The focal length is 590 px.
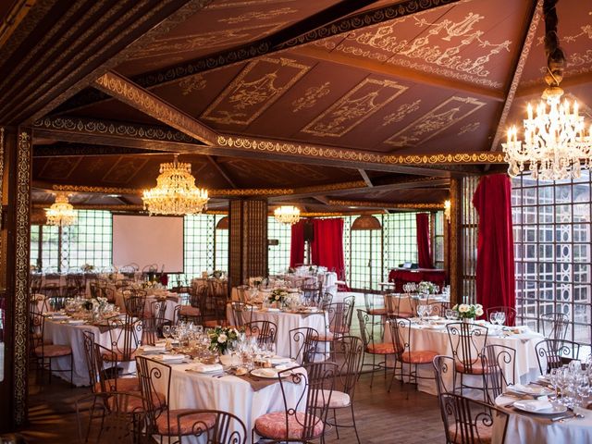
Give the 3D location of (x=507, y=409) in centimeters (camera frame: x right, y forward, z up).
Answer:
(148, 415, -131)

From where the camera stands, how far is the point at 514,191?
9.98m

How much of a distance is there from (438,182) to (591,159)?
6.88 m

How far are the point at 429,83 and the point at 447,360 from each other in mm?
3406

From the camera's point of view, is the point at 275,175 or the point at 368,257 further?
the point at 368,257

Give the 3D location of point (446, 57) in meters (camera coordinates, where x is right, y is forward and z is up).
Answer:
(1.69, 6.67, 1.85)

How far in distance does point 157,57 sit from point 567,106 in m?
3.62

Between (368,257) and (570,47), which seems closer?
(570,47)

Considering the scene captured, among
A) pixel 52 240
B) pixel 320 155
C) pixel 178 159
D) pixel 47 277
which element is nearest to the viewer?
pixel 320 155

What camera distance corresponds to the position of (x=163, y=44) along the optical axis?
15.6 feet

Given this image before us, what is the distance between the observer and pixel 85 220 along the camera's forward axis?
2083 centimetres

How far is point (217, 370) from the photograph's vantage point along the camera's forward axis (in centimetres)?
514

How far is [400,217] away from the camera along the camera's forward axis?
21906 millimetres

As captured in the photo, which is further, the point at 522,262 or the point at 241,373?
the point at 522,262

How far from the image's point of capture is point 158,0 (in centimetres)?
307

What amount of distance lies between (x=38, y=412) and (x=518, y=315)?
24.0 feet

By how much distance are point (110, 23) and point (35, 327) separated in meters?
7.39

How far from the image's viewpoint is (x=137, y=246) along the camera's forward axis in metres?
20.0

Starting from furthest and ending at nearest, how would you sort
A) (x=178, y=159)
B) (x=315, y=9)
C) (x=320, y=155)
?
(x=178, y=159)
(x=320, y=155)
(x=315, y=9)

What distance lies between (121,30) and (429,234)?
18.3 meters

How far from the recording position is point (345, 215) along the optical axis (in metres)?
23.6

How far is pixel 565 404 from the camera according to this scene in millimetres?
4156

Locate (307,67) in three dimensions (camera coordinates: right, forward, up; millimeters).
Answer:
(125, 6410, 1678)
